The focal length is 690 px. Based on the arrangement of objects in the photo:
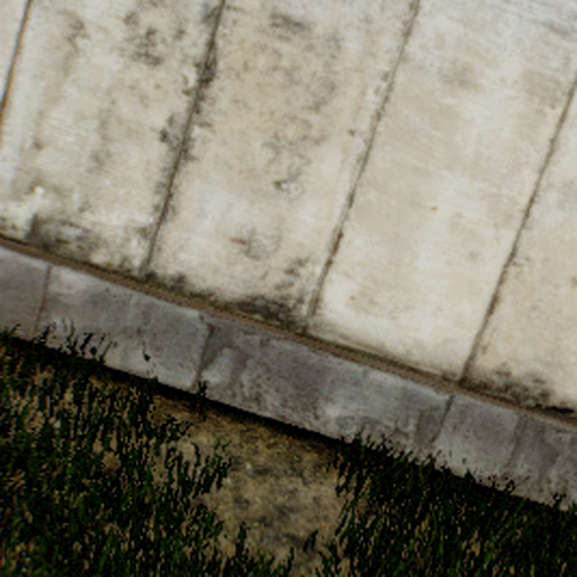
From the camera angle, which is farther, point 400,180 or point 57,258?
point 57,258

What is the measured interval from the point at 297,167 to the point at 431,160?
942 millimetres

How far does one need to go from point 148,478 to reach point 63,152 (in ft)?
7.50

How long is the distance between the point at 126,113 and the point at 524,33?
2.79 meters

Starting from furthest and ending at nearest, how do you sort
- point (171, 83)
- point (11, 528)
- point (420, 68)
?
1. point (171, 83)
2. point (420, 68)
3. point (11, 528)

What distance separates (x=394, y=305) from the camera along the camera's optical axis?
5064 mm

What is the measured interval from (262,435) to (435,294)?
170cm

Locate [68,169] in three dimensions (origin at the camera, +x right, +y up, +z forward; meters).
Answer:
(-1.50, 0.87, 5.15)

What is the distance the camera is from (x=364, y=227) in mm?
4912

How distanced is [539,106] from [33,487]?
3799mm

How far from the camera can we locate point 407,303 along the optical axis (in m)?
5.04

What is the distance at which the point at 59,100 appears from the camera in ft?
16.4

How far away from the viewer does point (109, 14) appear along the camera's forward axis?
4733 millimetres

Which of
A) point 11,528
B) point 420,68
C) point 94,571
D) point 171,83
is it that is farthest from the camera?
point 171,83

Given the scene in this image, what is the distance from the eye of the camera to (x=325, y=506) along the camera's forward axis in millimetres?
4993

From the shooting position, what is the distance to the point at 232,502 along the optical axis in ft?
15.8

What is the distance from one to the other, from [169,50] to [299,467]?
10.1 feet

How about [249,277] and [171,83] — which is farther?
[249,277]

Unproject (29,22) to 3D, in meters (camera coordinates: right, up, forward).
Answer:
(-1.72, 1.82, 4.85)

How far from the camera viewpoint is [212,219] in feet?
16.7

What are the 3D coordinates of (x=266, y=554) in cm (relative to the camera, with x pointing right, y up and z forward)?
(-8, -154, 448)

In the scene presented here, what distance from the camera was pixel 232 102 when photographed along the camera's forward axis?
4.78m

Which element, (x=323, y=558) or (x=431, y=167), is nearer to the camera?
(x=323, y=558)
